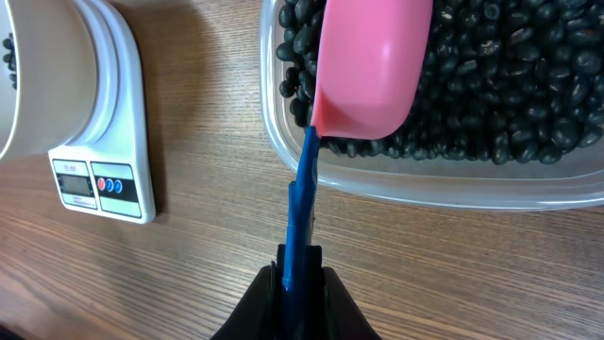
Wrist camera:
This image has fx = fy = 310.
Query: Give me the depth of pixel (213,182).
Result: 27.2cm
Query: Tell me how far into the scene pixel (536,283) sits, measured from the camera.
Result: 17.4cm
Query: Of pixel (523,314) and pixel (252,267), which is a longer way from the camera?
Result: pixel (252,267)
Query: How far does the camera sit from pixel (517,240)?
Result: 17.5cm
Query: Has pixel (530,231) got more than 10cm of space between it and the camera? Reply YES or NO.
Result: YES
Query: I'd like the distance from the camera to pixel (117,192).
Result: 30.4cm
